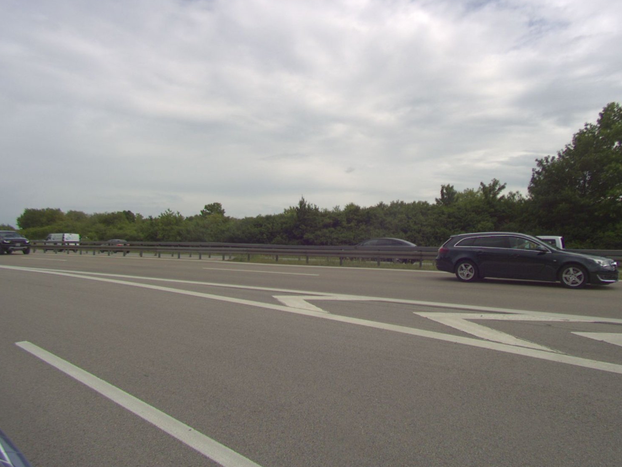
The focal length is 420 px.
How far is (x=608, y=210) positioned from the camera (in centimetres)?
2956

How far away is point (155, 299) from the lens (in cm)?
964

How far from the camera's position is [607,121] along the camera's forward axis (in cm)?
3107

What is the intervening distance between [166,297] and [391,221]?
108 ft

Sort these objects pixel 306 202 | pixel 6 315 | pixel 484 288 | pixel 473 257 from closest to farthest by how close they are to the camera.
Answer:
1. pixel 6 315
2. pixel 484 288
3. pixel 473 257
4. pixel 306 202

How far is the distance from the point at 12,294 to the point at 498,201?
3562cm

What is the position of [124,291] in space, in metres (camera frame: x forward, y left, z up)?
(11.14, 4.84, -1.47)

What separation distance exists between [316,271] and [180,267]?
6686 millimetres

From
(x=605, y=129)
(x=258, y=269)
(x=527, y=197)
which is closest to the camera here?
(x=258, y=269)

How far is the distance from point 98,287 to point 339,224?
3408 centimetres

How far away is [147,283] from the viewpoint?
12.6 meters

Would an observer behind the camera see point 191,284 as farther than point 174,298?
Yes

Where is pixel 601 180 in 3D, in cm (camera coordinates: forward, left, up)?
(3066, -2174, 384)

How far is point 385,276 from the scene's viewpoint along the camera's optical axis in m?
13.8

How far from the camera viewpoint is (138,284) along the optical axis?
12.7 meters

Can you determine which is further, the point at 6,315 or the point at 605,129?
the point at 605,129

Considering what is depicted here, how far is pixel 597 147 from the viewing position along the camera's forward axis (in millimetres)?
31803

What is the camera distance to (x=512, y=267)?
1180cm

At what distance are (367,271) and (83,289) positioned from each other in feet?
33.3

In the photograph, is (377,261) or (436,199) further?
(436,199)

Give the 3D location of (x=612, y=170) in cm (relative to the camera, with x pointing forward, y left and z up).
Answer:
(2889, -2130, 435)

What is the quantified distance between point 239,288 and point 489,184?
3275 centimetres

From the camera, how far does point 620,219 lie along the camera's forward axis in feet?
99.9
